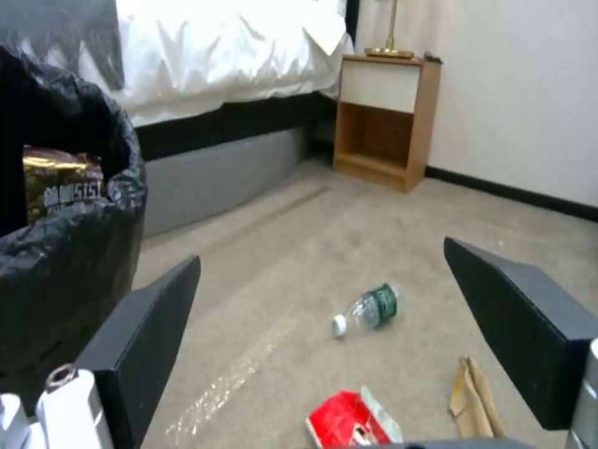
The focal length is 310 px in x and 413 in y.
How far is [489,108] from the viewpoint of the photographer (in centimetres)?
143.4

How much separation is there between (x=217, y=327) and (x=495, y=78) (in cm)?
147.3

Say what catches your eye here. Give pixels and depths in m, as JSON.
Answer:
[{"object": "red snack packet", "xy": [349, 424], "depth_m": 0.444}, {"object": "trash bin", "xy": [74, 262], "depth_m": 0.274}, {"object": "gold-yellow snack wrapper", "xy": [63, 181], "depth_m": 0.331}]

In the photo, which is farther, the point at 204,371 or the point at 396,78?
the point at 396,78

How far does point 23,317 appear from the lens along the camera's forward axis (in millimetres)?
253

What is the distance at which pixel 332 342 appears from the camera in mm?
643

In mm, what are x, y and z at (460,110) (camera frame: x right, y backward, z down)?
(802, -1512, -416)

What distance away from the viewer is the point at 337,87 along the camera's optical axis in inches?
59.21

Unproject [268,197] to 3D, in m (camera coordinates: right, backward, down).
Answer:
(-0.124, -1.275, -0.077)

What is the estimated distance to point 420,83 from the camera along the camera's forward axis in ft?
4.25

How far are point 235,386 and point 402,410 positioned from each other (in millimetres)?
291

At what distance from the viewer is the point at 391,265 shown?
905mm

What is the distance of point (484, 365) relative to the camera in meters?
0.62

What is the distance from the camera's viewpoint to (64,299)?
27.7 centimetres

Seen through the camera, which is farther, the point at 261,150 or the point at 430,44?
the point at 430,44

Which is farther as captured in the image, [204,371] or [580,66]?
[580,66]

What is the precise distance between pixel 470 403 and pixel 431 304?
28.6cm

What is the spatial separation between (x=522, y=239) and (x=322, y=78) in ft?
3.05
